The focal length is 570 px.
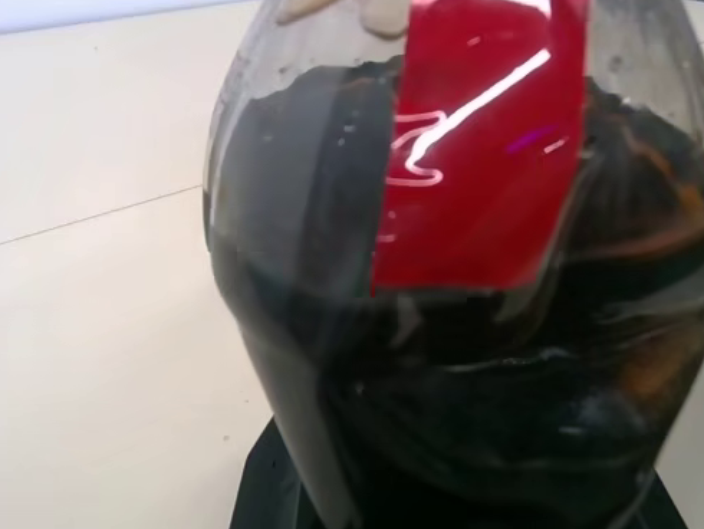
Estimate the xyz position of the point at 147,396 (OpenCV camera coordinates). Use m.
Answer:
(-0.058, 0.038, 0.163)

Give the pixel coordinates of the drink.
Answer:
(492, 404)

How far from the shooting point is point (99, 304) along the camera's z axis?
0.198 m

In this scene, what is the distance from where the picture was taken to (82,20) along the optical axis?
21.08 inches

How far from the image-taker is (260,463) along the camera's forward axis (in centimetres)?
6.9

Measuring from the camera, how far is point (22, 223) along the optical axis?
24.3cm

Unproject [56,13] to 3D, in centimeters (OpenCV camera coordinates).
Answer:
(-26.7, -22.7, 52.4)

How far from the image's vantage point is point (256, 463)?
0.233 feet

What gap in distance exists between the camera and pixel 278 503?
0.203 ft

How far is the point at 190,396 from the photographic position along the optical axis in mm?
162

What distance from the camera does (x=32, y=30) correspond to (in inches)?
19.52
